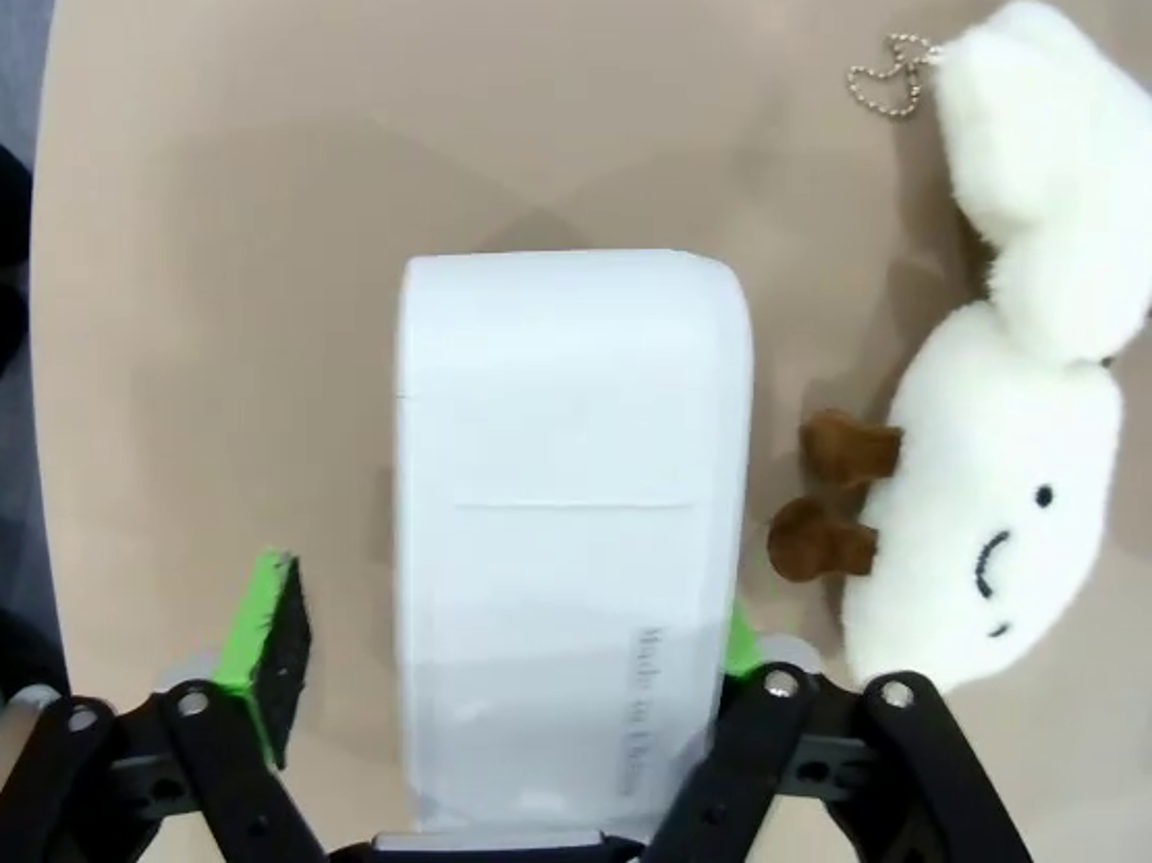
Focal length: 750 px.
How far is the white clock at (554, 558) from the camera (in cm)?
10.4
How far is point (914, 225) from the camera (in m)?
0.17
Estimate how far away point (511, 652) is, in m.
0.10
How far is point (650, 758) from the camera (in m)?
0.10
